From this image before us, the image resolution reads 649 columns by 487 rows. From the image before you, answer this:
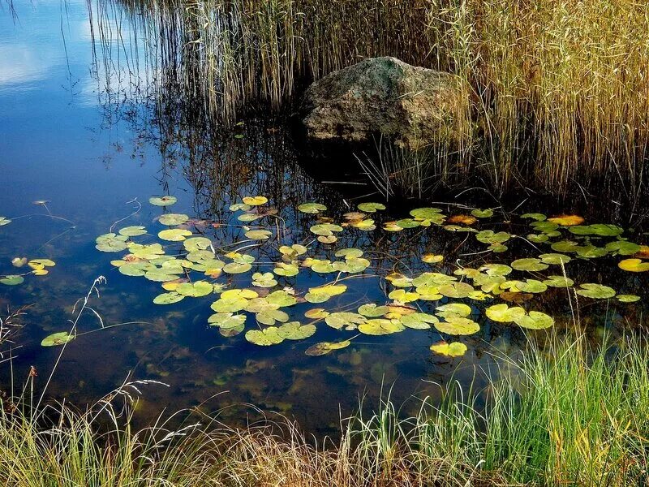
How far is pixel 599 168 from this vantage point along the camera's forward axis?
4113 millimetres

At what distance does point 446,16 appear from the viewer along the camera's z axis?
185 inches

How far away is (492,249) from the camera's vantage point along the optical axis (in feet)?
11.9

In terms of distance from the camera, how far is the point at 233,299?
10.2 feet

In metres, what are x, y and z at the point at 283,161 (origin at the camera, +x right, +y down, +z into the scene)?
(-0.30, -0.60, 5.09)

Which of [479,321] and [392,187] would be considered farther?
[392,187]

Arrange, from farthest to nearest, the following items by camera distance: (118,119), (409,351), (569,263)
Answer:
1. (118,119)
2. (569,263)
3. (409,351)

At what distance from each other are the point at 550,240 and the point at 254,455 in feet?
7.80

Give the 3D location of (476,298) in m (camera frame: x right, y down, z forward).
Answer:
(0.69, 0.25, 3.10)

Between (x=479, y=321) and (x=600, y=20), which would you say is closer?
(x=479, y=321)

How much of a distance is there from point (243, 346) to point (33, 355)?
0.85m

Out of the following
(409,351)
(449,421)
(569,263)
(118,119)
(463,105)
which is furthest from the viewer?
(118,119)

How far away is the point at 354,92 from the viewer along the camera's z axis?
5.10 meters

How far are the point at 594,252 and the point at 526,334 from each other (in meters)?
0.94

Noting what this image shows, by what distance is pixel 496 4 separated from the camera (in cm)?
403

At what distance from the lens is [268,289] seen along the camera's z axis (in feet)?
10.6

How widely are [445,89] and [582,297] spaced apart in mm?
2021

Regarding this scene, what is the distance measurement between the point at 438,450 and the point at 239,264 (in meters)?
1.66

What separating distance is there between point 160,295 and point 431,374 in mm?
1301

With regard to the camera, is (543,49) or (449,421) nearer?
(449,421)

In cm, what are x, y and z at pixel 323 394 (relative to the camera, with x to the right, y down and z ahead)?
(0, 57, 258)

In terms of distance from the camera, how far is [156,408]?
8.18ft

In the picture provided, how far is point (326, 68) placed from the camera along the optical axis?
6078mm
